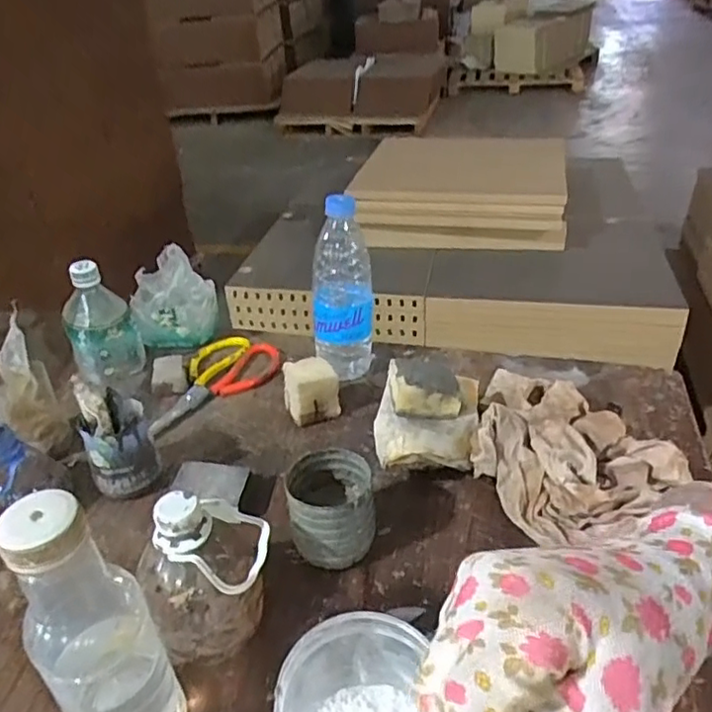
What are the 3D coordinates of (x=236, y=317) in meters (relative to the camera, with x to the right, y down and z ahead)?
(-0.294, -0.094, 1.539)

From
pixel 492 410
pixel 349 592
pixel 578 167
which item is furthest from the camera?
pixel 578 167

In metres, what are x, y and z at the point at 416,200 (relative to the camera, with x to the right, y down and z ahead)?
(0.147, -0.377, 1.513)

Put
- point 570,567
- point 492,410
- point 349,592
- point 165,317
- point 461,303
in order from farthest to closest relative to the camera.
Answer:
point 461,303
point 165,317
point 492,410
point 349,592
point 570,567

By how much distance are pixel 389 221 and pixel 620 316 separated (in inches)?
22.71

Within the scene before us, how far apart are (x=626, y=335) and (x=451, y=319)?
0.39 meters

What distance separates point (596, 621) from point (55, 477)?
1.724 ft

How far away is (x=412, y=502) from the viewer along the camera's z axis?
22.56 inches

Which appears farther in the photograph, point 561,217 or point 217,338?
point 561,217

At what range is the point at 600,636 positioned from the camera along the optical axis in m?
0.20

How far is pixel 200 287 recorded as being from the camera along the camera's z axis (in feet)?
2.61

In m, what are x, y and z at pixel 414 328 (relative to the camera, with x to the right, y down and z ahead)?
(0.138, -0.064, 1.467)

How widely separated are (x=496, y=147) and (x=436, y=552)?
1.46m

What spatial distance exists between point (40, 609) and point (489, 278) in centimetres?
151.0

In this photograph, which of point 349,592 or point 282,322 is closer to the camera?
point 349,592

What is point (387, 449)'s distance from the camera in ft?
1.83

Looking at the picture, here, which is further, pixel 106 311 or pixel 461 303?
pixel 461 303

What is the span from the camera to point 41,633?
33.3 cm

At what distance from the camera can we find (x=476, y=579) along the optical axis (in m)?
0.22

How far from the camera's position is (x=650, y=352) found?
141.2cm

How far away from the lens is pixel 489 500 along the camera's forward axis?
56.5 centimetres

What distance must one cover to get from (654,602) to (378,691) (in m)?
0.21

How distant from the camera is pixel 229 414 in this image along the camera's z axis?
0.69 metres
